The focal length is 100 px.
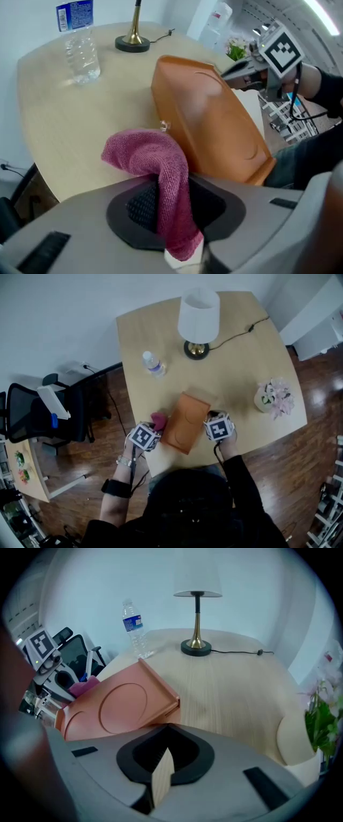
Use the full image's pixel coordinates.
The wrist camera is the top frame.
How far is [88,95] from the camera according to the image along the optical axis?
16.0 cm

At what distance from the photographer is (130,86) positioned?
200 mm

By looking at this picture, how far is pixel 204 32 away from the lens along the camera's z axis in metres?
1.03

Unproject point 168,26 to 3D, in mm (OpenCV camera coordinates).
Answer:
(-34, -1195, 722)

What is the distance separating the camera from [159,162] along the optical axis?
92 millimetres

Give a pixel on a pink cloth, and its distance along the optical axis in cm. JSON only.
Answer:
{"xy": [158, 166], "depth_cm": 9.2}

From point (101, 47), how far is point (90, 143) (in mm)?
349

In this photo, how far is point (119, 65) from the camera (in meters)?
0.22

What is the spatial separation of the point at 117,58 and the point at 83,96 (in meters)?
0.17

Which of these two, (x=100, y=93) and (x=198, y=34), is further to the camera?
(x=198, y=34)

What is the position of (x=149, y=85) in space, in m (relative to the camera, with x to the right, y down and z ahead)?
(-0.053, -0.121, 0.218)

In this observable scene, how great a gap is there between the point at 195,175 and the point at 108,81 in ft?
0.81

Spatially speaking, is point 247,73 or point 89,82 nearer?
point 247,73

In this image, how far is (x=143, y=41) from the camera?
0.27 meters

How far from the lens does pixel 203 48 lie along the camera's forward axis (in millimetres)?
499

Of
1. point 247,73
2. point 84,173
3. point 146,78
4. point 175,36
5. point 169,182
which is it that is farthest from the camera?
point 175,36

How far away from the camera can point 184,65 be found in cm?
17.7

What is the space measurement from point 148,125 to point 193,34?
145.1 centimetres
